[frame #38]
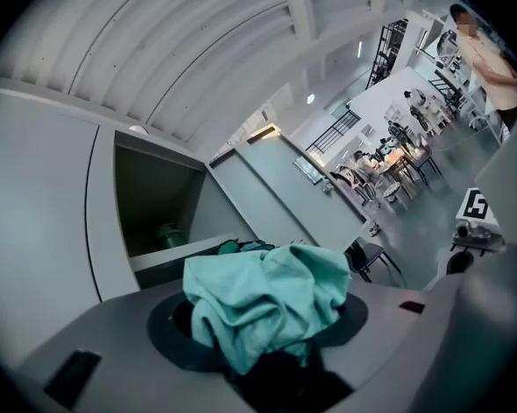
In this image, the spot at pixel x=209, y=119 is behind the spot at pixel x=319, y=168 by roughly 80.2 centimetres.
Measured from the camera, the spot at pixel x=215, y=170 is 36.1 centimetres away.
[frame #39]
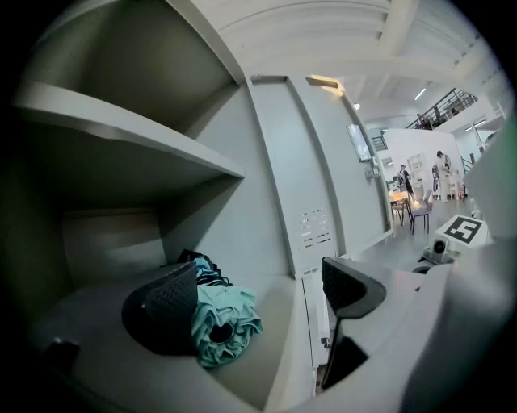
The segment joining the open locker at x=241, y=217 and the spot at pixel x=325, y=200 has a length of 15.6 centimetres.
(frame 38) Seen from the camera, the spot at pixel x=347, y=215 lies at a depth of 31.6 centimetres.
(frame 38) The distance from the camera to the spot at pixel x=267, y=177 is 34.4 centimetres.
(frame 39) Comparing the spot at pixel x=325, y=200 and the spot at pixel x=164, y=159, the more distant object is the spot at pixel x=325, y=200.
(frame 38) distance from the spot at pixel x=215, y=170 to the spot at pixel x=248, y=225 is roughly 18.7 centimetres
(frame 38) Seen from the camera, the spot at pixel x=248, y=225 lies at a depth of 31.1 centimetres.
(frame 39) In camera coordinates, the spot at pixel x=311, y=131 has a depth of 20.7 centimetres.
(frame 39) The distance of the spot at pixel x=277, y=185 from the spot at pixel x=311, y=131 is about 13.4 centimetres.
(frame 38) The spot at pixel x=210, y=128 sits 113.4 centimetres from the camera.
